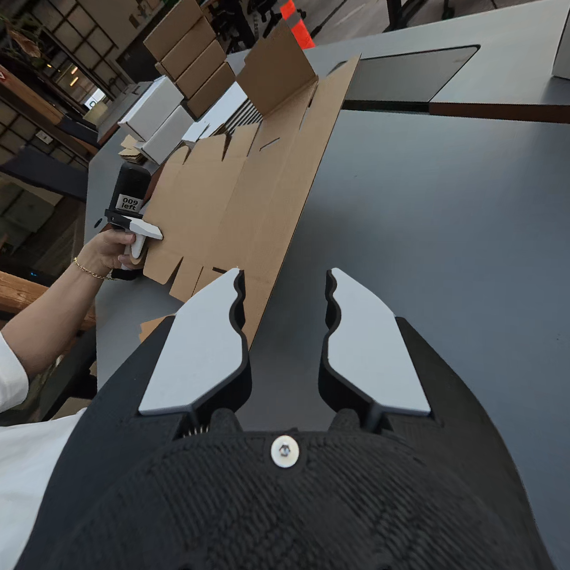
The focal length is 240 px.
Say the depth of the flattened brown cardboard box seen at (234, 197). Use inches. Return JSON.
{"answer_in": 10.7}

Taking 25 inches as the threshold, is the point at (122, 207) beyond it from the camera? Return JSON.
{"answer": false}

How far is the flattened brown cardboard box seen at (234, 197) away from the point at (62, 324), in inches? Return JSON.
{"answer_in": 15.9}

between the point at (453, 182) and the point at (353, 399) which is further from camera
Return JSON.
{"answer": "point at (453, 182)"}

Measure how far the point at (353, 399) and the point at (54, 276) are from each other. Use inches. Return JSON.
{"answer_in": 187.6}

Need depth of the point at (548, 101) from the camera. Use inches. Return JSON.
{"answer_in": 8.5}

Can you measure the point at (548, 101) to the point at (449, 264), in inches? Return JSON.
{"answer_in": 7.2}

